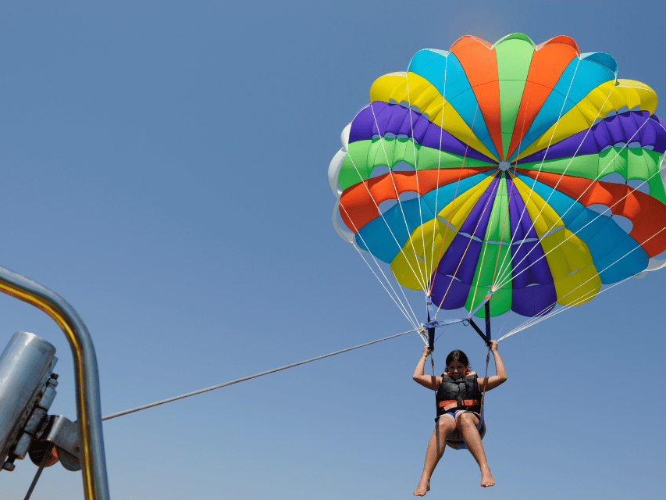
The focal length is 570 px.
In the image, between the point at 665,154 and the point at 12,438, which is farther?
the point at 665,154

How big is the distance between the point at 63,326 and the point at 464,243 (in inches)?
258

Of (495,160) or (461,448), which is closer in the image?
(461,448)

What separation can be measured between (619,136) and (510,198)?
136 cm

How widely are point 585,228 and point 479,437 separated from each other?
10.3 ft

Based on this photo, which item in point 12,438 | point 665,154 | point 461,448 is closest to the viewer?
point 12,438

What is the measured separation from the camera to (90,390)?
29.9 inches

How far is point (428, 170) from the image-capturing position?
687 cm

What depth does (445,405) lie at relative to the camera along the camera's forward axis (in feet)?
16.4

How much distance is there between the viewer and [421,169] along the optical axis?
6.79m

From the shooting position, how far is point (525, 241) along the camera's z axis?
263 inches

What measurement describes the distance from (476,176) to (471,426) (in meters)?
3.26

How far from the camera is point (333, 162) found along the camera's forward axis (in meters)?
7.21

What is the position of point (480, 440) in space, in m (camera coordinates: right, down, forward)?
(1.23, 1.58, 4.71)

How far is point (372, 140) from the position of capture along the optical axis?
700 cm

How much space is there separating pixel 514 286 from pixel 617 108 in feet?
7.76

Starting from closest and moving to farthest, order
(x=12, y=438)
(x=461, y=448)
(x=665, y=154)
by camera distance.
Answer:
1. (x=12, y=438)
2. (x=461, y=448)
3. (x=665, y=154)

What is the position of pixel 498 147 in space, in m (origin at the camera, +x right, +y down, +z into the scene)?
(1.96, -1.22, 6.70)

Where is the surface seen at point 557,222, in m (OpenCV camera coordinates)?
(2.63, -0.32, 6.60)

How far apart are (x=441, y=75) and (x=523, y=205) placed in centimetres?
185

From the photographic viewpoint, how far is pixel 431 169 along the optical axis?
22.3 ft

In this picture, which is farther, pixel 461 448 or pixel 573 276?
pixel 573 276

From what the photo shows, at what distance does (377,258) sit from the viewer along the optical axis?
7207mm
